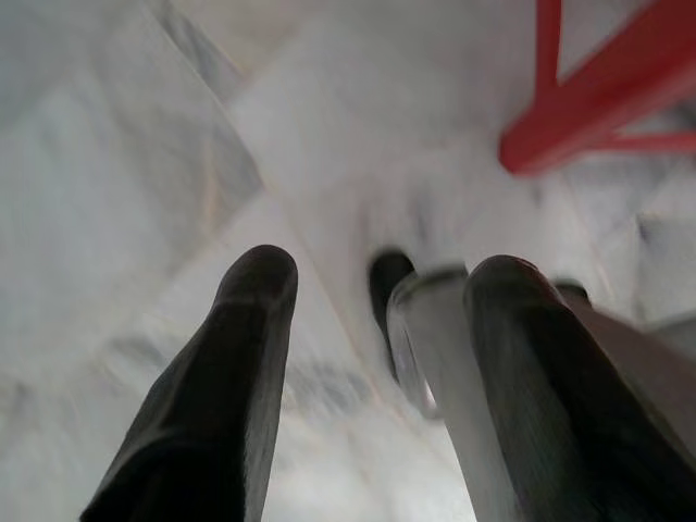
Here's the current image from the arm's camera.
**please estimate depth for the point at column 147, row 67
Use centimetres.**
64.1

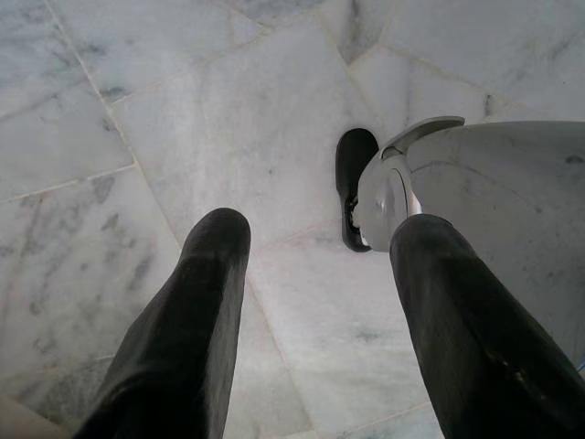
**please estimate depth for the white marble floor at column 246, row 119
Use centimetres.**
59.9

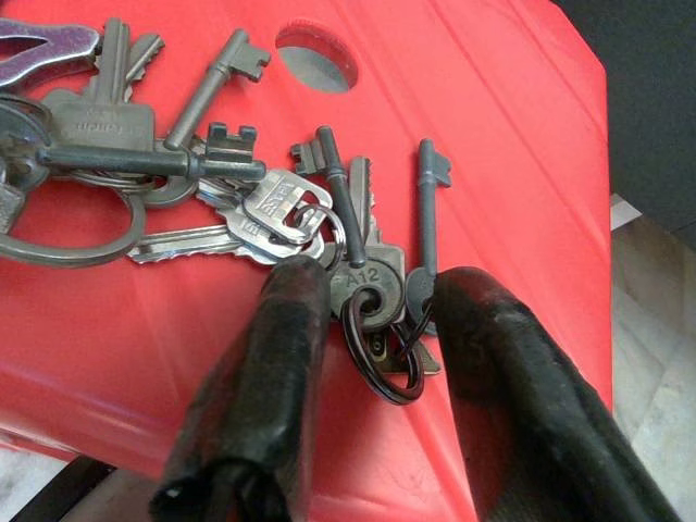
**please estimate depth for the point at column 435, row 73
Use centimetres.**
16.3

